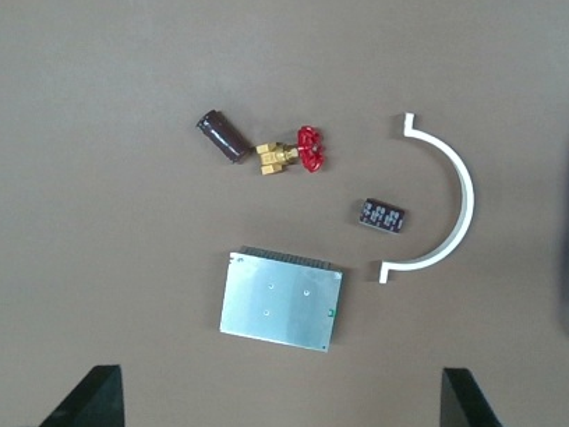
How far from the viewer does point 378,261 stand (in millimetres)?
646

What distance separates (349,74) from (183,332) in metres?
0.376

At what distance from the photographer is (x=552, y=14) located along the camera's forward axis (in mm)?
573

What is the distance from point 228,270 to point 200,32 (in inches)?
10.85

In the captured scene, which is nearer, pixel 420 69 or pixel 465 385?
pixel 465 385

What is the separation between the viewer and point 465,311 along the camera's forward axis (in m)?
0.644

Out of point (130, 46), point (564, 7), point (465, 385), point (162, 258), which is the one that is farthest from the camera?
point (162, 258)

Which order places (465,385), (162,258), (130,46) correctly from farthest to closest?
(162,258)
(130,46)
(465,385)

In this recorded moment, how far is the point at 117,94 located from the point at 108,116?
0.096 feet

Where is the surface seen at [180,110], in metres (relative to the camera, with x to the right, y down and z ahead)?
(-0.122, -0.122, 0.642)

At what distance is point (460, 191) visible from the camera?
2.032ft

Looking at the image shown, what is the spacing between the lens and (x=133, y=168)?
661 millimetres

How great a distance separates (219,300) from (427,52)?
386 millimetres

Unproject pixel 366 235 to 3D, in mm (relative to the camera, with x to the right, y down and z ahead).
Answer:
(98, 25, 642)

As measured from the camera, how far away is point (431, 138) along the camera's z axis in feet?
1.938

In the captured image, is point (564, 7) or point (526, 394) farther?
point (526, 394)

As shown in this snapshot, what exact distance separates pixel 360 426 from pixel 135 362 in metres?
0.296

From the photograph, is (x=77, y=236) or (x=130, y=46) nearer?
(x=130, y=46)

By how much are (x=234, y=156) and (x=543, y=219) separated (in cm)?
36.5

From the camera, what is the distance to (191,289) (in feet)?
2.231

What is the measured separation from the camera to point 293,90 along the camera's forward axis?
0.622m

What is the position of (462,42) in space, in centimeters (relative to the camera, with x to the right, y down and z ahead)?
(20.0, -19.3, 59.0)

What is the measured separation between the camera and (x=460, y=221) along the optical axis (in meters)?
0.605
